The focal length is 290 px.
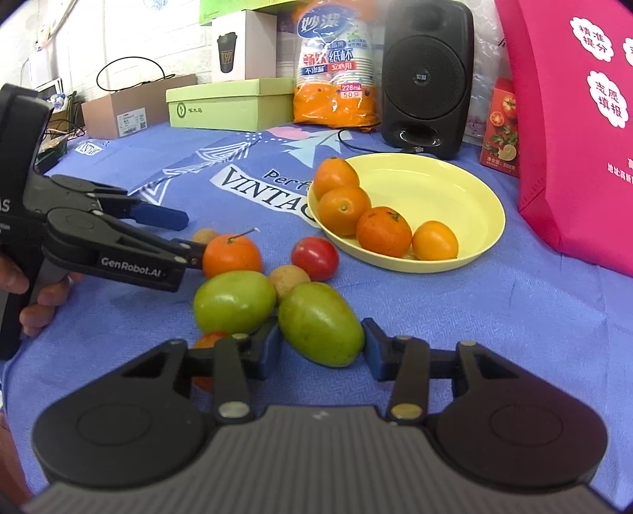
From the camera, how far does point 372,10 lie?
350 mm

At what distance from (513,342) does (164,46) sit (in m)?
0.968

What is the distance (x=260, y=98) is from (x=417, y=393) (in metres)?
0.447

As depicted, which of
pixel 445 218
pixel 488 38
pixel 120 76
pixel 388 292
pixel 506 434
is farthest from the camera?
pixel 120 76

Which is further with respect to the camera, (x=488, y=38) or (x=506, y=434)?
(x=488, y=38)

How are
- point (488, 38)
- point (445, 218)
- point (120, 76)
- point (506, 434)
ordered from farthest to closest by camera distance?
point (120, 76) → point (488, 38) → point (445, 218) → point (506, 434)

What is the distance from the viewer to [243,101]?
409 mm

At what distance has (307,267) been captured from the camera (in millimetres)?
177

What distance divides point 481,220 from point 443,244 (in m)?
0.079

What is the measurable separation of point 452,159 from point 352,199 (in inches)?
8.53

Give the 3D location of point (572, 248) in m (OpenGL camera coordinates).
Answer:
(0.220, 0.006, -0.186)

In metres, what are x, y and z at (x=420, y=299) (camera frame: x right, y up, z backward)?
(0.061, -0.027, -0.172)

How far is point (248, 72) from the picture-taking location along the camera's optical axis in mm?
436

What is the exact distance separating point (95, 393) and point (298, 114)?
468 mm

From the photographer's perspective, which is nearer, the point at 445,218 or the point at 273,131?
the point at 445,218

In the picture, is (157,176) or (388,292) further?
(157,176)

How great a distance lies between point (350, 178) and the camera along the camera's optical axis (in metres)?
0.239

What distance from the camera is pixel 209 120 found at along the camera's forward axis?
1.521ft

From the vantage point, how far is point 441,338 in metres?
0.149

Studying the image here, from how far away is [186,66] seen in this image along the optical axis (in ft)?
1.999

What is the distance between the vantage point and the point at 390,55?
1.005 feet

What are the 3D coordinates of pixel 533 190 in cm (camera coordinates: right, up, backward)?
(19.2, 5.7, -21.0)

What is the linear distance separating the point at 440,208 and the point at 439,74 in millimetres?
180
